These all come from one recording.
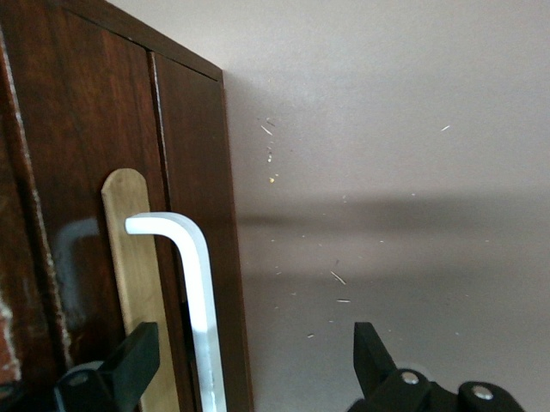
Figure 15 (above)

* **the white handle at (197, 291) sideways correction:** Left: 25mm
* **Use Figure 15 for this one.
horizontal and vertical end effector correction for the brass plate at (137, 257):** Left: 52mm and up: 43mm
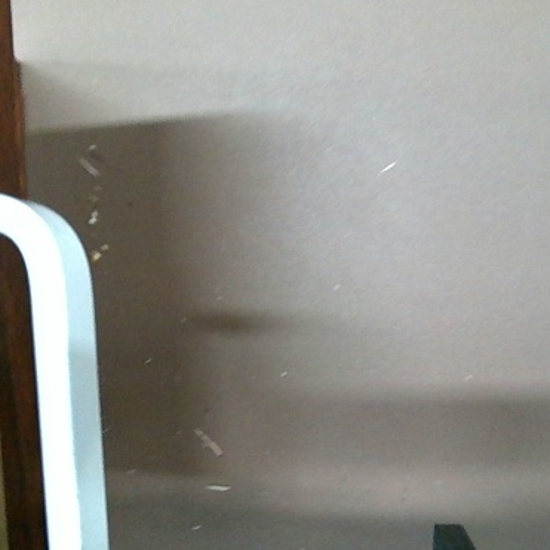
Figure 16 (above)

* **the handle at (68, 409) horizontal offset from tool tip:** Left: 37mm
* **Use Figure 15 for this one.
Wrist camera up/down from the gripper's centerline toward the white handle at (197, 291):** Up
